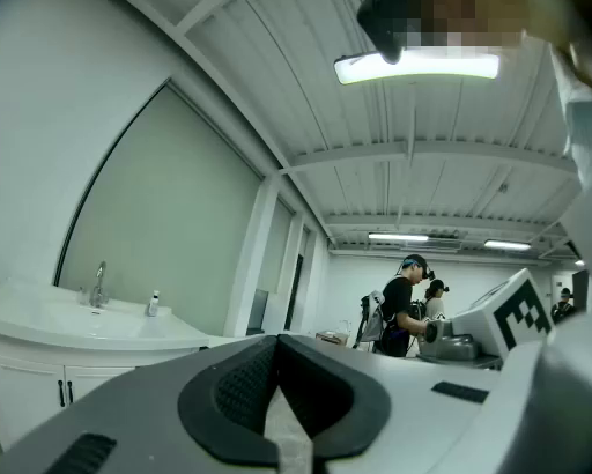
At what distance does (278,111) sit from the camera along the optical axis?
5.325ft

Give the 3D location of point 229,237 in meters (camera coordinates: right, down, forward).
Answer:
(-0.672, -0.002, 1.687)

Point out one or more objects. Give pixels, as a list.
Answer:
- vanity [47, 361]

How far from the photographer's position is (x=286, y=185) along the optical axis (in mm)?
2428

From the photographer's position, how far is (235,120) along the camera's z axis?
4.933 ft

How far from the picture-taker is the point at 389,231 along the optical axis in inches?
129.94

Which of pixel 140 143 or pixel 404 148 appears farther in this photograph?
pixel 404 148

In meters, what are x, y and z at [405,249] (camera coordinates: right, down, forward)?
(2.500, 0.232, 3.703)

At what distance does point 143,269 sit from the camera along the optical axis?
0.916 meters

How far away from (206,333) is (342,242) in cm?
383.7

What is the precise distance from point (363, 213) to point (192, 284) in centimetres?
303.2

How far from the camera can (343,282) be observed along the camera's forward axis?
4136 mm

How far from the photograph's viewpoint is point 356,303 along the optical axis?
3872 millimetres

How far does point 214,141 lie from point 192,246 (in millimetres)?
1029

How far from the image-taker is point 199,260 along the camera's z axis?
135.3cm

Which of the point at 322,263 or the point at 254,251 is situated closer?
the point at 254,251

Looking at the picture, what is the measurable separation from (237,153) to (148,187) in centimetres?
106.3

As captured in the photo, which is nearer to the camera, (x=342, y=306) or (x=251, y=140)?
(x=251, y=140)
